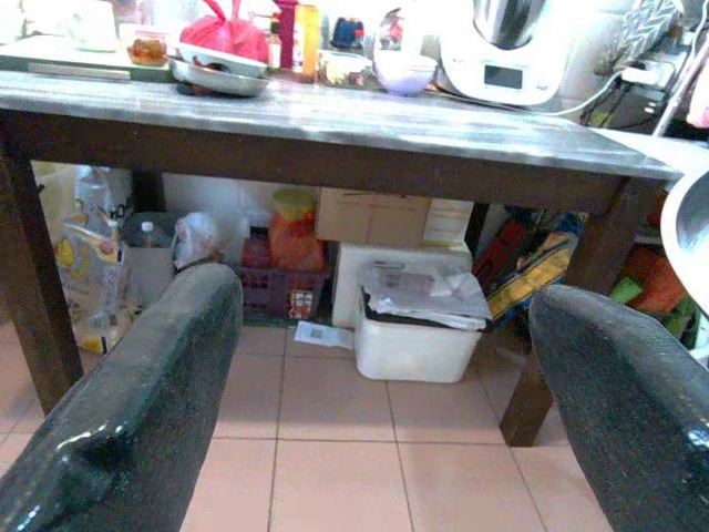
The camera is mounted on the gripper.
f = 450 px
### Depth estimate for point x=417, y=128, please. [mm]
Approximately 724mm.

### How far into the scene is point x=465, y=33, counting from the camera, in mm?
Somewhere near 1055mm.

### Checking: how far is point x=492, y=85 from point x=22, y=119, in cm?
The distance is about 89.5cm.

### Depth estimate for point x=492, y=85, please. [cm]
Looks like 102.9cm.

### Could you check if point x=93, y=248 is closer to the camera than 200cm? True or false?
True

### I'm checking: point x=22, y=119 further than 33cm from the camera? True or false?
True

